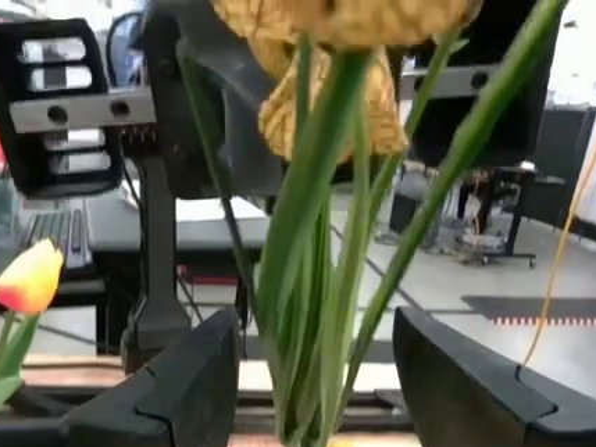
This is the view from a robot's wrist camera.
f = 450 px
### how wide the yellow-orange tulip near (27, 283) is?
43 mm

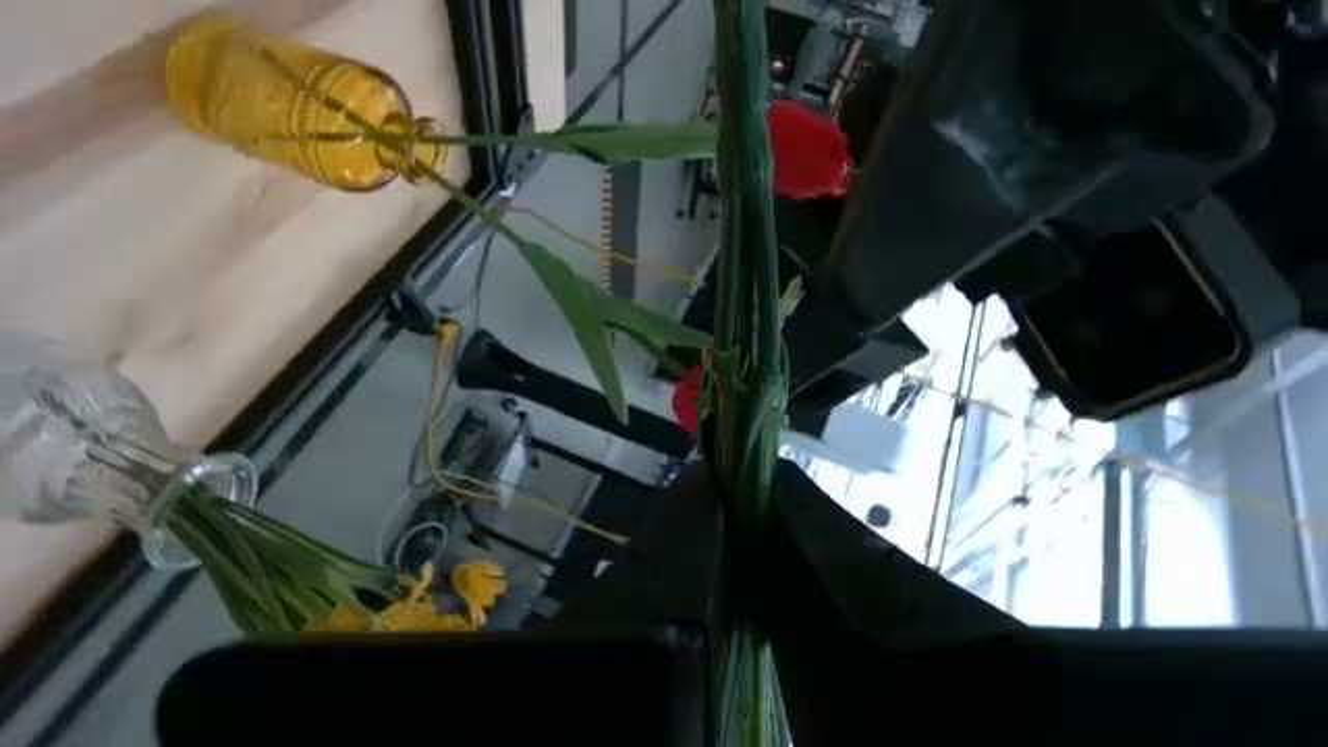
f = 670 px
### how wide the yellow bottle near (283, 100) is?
61 mm

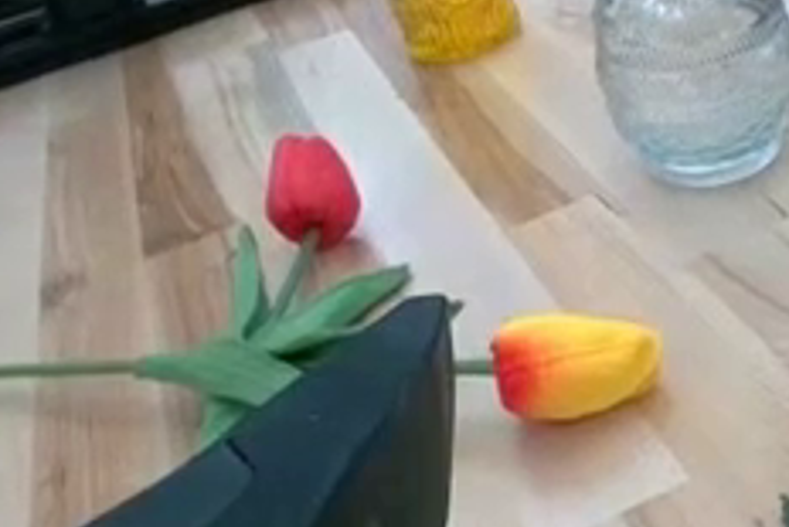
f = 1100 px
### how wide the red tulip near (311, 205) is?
32 mm

